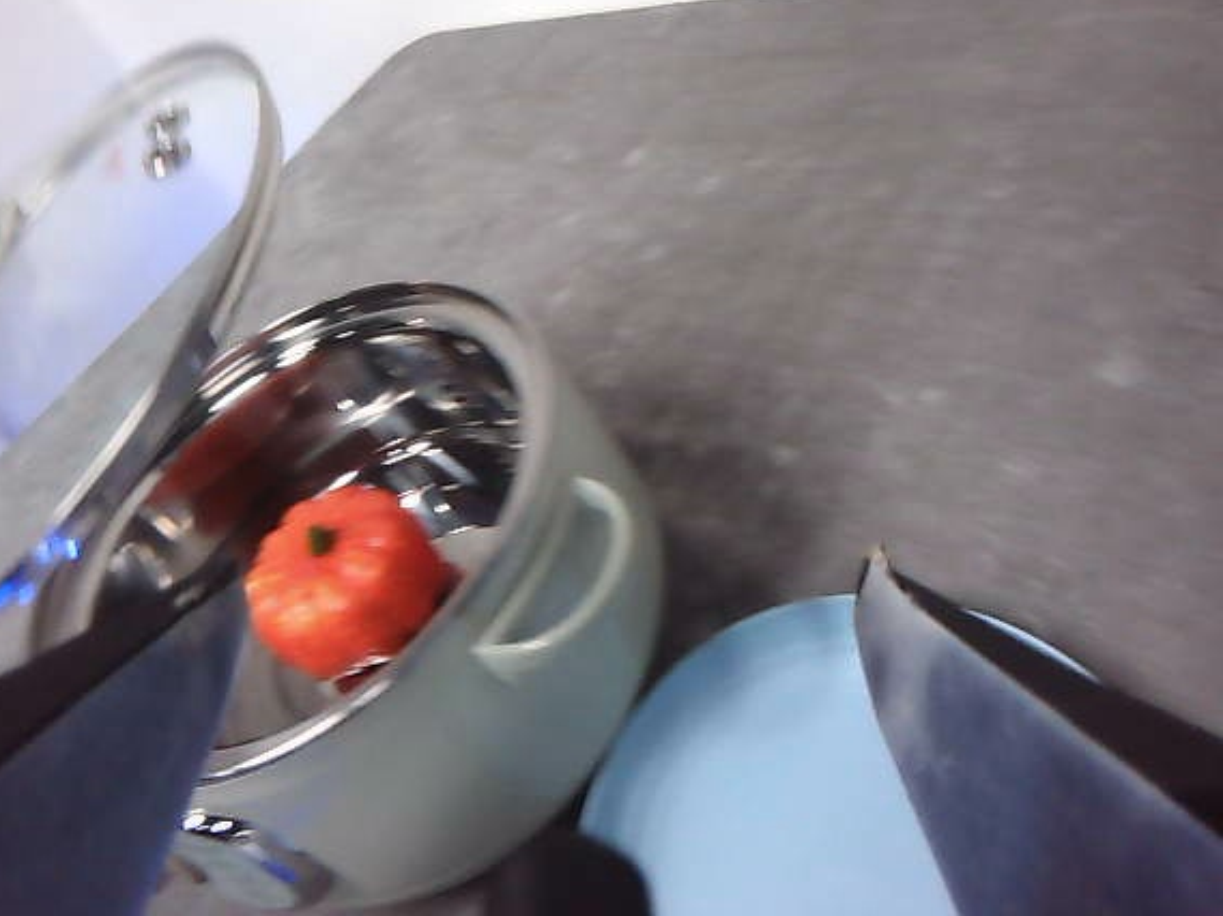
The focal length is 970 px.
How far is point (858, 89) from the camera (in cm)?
62.3
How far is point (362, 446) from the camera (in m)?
0.484
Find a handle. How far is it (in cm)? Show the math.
Location: (504, 656)
Endpoints: (509, 680), (618, 494)
Span in the image = sqrt((618 - 509)^2 + (680 - 494)^2) = 216 px
True span ≈ 7.0 cm
Distance = focal length * true span / span in the image = 970 * 7.0 / 216 = 31.4 cm
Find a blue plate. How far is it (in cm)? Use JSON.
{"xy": [746, 785], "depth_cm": 36.4}
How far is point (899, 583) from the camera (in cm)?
12.3
